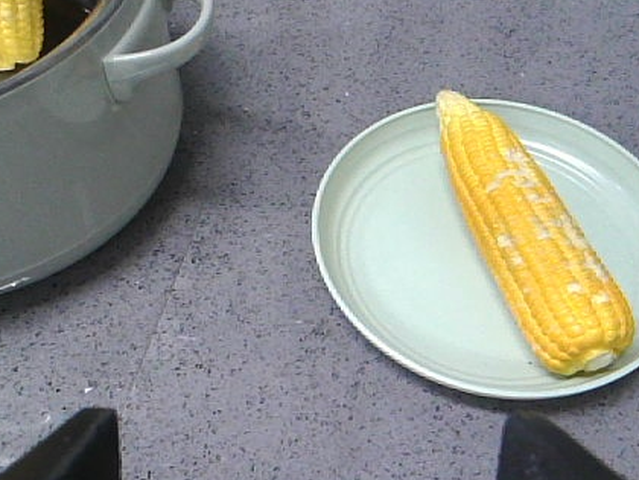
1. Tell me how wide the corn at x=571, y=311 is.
4.5 cm
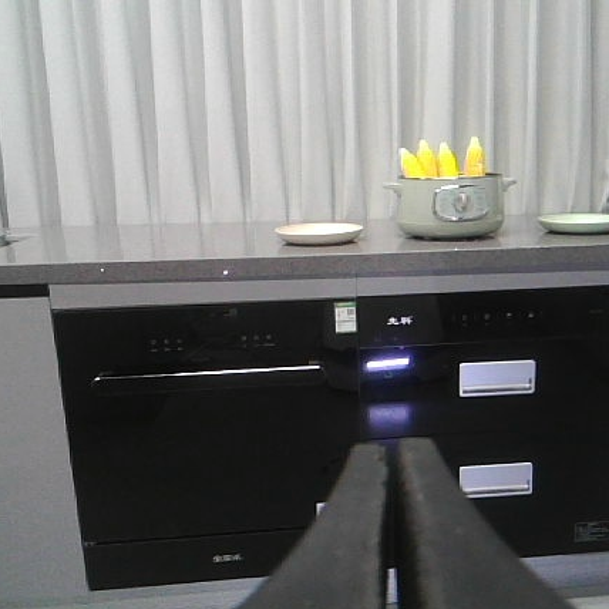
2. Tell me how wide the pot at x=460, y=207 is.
12.3 cm
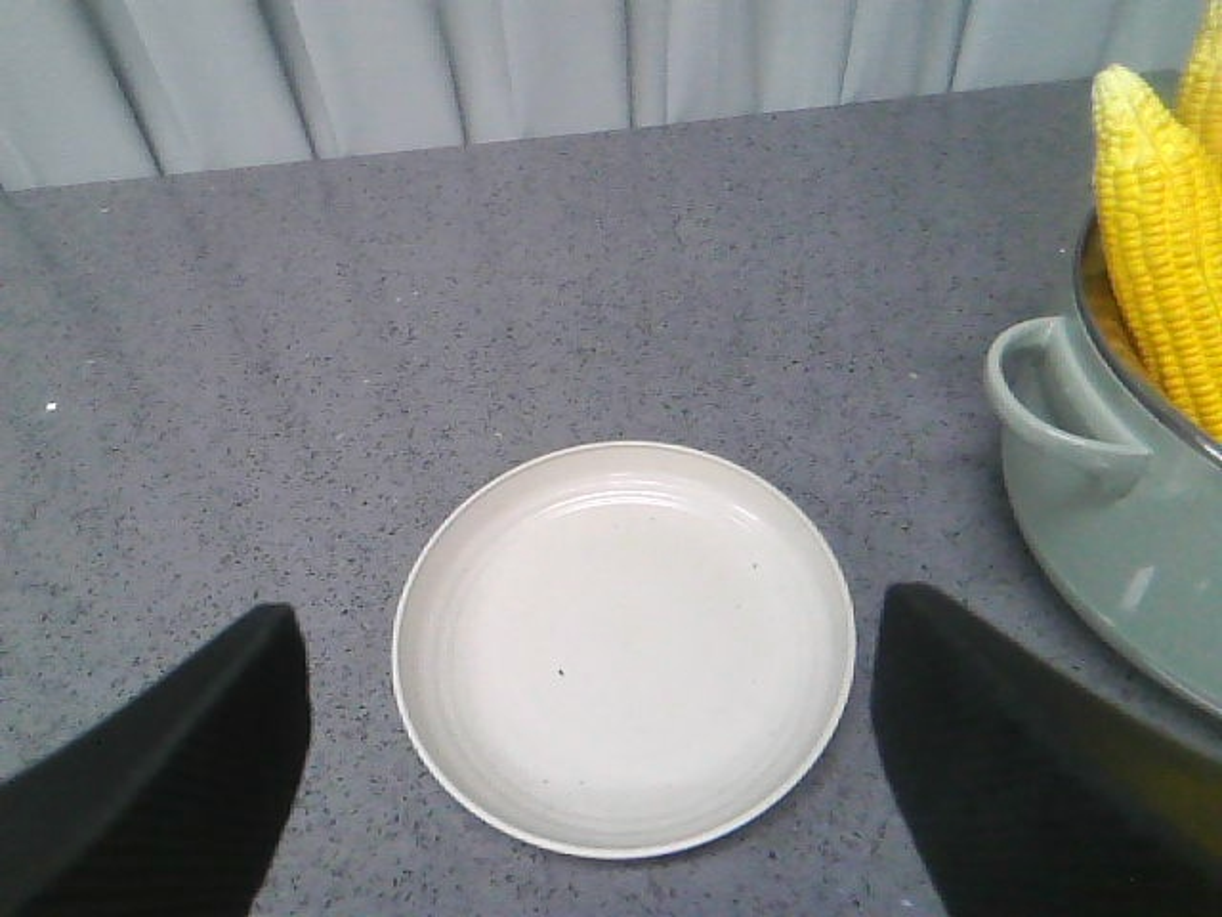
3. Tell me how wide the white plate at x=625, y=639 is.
19.0 cm
